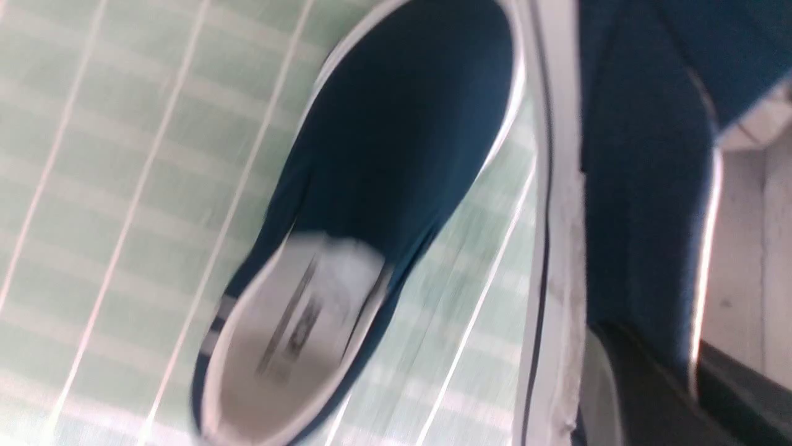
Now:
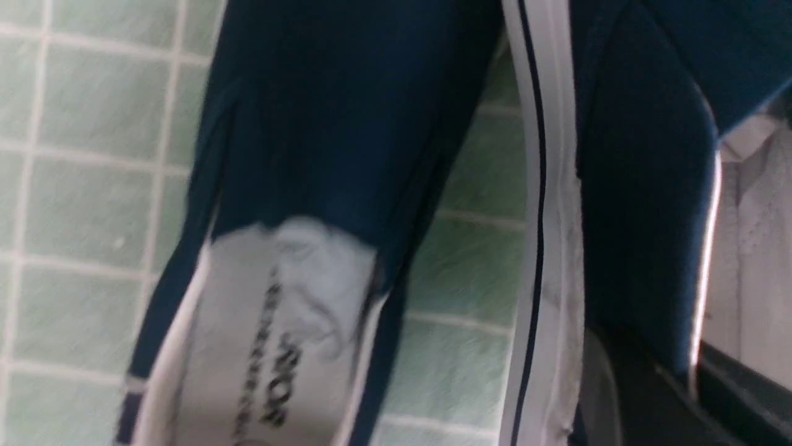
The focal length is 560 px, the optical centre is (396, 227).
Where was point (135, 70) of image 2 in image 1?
[234, 126]
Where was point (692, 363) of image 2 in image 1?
on the gripper
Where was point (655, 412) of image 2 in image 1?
on the gripper
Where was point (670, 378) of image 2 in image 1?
on the gripper
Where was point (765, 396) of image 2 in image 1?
on the gripper
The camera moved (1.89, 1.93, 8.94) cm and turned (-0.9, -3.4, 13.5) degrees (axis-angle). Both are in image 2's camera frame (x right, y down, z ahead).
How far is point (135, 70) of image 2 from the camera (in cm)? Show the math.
Same point in image 1: (234, 126)
Lens distortion: small
With the camera's turn undone = (234, 126) rotated by (0.9, 3.4, -13.5) degrees = (249, 155)
Shift in x = 249 − 135 = 114 px
Pixels from centre = 249 − 396 = -147 px
Depth = (focal length × move right − pixels from centre × move ahead) / shift = (560 × 1.89 − (-147) × 8.94) / 114 = (1058.4 − (-1314.18)) / 114 = 2372.58 / 114 = 20.8 cm
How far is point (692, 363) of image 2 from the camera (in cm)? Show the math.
Same point in image 1: it moves with the camera, so can't triangulate
Estimated depth ≈ 9.3 cm
